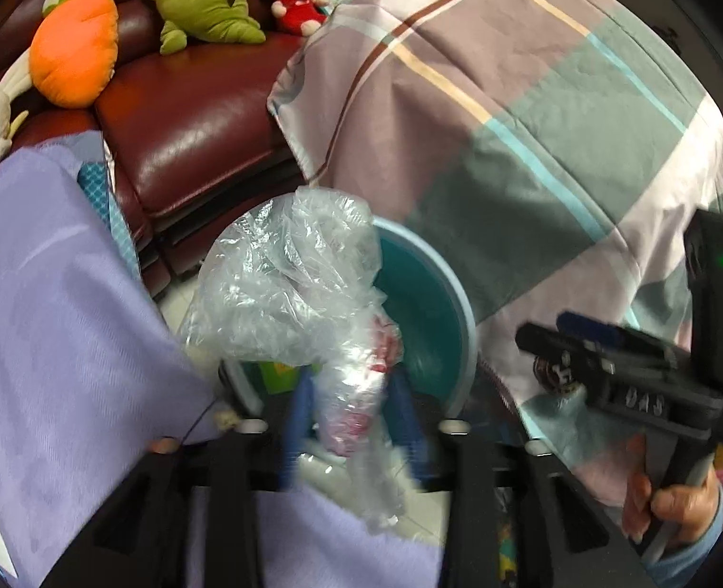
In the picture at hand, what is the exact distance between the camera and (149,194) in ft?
0.975

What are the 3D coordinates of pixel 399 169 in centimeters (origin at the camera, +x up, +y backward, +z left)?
(13.7, -30.0, -4.2)

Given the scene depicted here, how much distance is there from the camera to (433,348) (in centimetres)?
32.3

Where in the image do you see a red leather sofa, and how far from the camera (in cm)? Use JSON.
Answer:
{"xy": [191, 134], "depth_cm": 32.2}

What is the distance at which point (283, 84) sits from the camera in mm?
361

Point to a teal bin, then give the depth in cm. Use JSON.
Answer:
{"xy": [434, 305], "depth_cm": 31.7}

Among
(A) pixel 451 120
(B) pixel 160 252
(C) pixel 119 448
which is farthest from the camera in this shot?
(B) pixel 160 252

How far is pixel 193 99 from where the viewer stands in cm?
33.5

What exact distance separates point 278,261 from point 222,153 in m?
0.367

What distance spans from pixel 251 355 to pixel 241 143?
1.275 ft

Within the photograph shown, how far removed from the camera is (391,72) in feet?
0.793

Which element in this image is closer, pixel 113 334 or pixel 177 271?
pixel 113 334

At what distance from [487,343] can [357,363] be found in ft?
0.901

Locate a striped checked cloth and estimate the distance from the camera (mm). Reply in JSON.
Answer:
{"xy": [524, 134], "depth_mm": 221}

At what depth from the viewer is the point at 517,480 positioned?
0.188 feet

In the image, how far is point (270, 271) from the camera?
0.102 m

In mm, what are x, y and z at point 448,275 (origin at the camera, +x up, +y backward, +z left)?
(19, -293, -90)

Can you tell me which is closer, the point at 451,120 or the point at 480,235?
the point at 451,120

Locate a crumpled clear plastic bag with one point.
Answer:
[287,286]

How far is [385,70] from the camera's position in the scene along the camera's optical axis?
24.0cm

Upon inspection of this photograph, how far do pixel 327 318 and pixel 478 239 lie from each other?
0.244 meters
